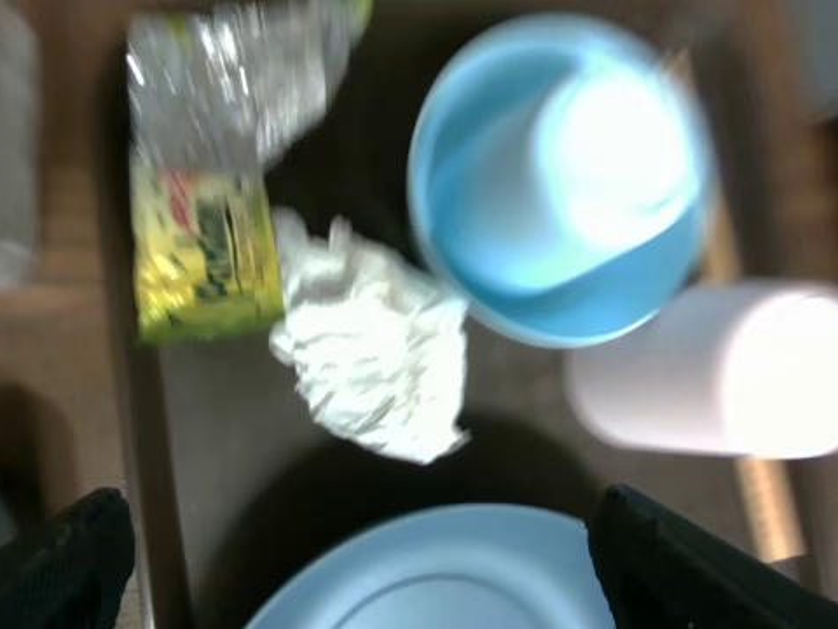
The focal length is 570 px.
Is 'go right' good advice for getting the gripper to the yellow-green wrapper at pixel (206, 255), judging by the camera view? no
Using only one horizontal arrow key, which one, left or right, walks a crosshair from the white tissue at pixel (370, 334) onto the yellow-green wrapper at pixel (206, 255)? left
